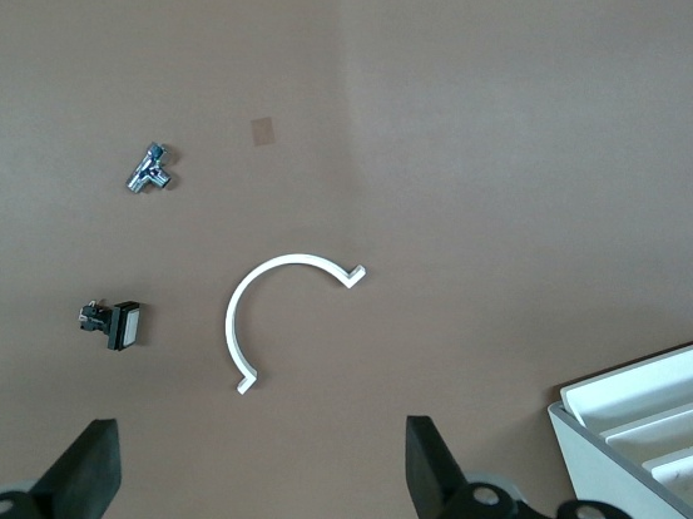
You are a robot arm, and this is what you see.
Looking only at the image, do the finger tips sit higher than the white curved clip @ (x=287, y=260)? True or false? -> False.
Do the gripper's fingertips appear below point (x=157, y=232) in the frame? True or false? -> True.
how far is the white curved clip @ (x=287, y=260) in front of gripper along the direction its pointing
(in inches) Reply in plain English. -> In the gripper's forward direction, the gap from the tips to the white curved clip @ (x=287, y=260) measures 15 in.
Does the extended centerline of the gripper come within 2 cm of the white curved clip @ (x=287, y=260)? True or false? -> true
